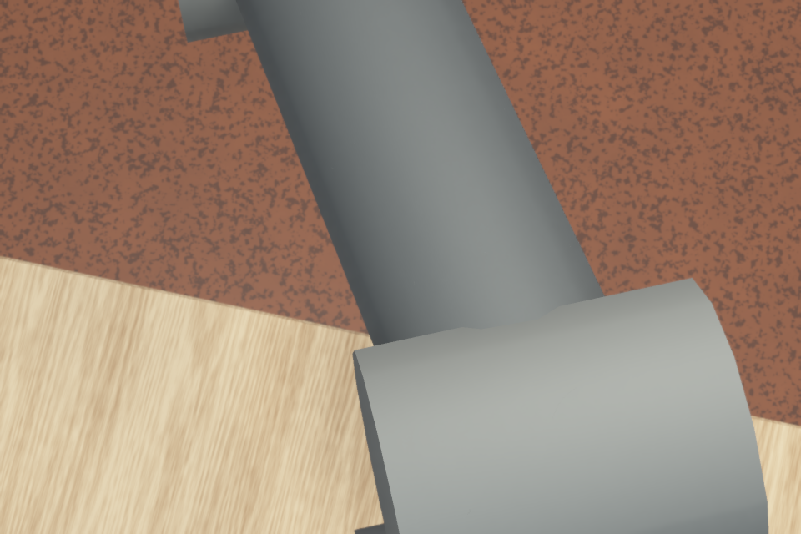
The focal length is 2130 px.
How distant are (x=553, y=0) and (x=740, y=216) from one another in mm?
266

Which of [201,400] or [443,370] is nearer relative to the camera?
[443,370]

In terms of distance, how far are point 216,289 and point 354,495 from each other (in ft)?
2.569

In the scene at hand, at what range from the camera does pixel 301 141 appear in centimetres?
64.9

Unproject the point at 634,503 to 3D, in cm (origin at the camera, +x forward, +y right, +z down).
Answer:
(54.6, 6.0, 6.1)

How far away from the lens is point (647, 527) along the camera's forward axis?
1.796 ft

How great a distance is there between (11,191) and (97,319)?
791 mm

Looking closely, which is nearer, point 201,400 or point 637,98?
point 201,400

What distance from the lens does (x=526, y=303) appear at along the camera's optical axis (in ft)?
1.899

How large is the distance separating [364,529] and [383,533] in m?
0.011

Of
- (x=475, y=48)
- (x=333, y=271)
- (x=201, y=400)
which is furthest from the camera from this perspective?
(x=333, y=271)

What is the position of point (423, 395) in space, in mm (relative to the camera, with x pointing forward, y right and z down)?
(553, 6, 33)

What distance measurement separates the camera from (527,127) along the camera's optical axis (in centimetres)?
192.3

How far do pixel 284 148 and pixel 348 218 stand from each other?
1301mm

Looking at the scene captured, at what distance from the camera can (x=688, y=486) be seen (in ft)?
1.795

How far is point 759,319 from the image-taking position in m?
1.866

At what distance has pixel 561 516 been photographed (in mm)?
545

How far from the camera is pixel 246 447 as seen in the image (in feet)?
3.665

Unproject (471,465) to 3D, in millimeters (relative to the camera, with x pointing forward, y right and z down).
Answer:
(544, 18, 51)

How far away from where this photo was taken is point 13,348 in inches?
44.63

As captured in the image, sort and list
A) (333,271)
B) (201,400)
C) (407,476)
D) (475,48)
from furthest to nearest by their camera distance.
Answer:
(333,271) → (201,400) → (475,48) → (407,476)

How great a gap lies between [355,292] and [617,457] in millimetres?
112
